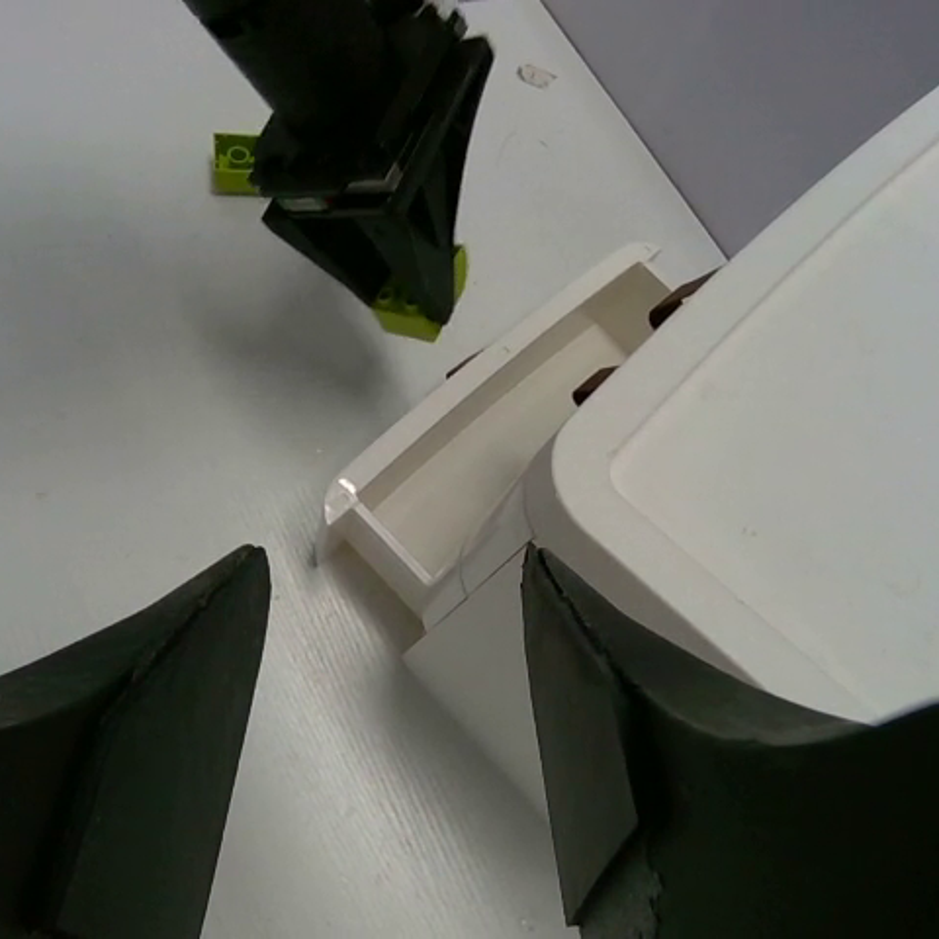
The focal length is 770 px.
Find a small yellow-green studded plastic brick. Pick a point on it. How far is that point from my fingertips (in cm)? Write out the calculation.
Where the fingertips would meet: pixel (394, 566), depth: about 14.9 cm
Small yellow-green studded plastic brick: pixel (233, 147), depth: about 49.6 cm
Ahead = object depth - fingertip depth = 49.6 - 14.9 = 34.7 cm
Right of the fingertips: about -11.9 cm
Down from the fingertips: about -23.3 cm
Straight-line distance = sqrt(ahead^2 + right^2 + down^2) = sqrt(34.7^2 + (-11.9)^2 + (-23.3)^2) = 43.5 cm
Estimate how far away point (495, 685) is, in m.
0.33
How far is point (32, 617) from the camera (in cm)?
39.0
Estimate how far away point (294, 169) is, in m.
0.32
